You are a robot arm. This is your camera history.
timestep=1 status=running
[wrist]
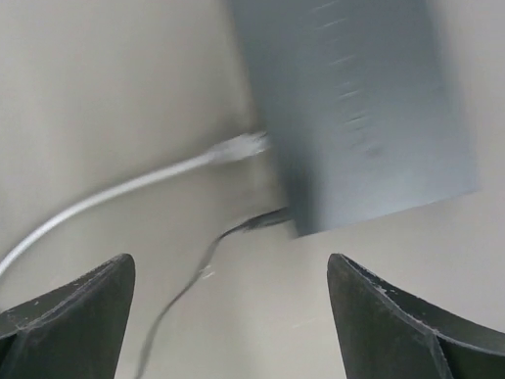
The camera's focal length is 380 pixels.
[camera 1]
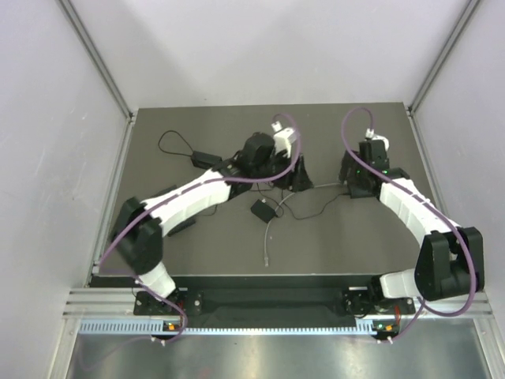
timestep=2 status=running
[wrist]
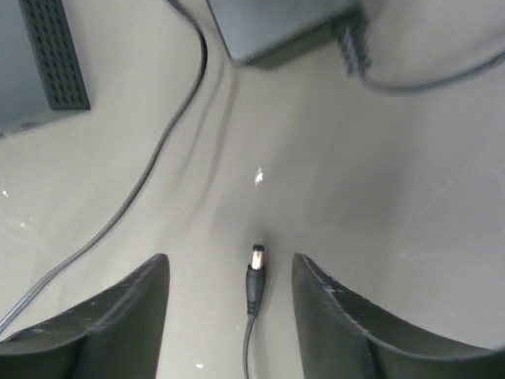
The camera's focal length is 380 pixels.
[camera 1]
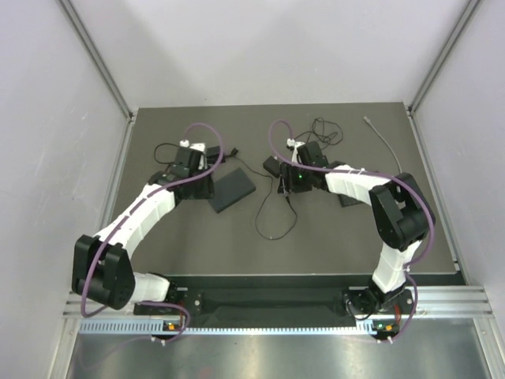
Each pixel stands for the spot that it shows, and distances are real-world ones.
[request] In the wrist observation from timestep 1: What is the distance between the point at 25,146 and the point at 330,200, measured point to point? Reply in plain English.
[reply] ~8.0 inches
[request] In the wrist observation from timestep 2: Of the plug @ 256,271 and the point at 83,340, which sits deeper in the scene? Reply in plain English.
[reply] Probably the plug @ 256,271.
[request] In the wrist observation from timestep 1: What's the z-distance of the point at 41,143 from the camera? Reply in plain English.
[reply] 10.0 inches or so.
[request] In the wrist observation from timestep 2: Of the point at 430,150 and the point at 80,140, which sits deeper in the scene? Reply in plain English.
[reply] The point at 80,140 is further.
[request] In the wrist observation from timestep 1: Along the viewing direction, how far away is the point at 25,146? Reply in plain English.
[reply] It's about 10.0 inches away.
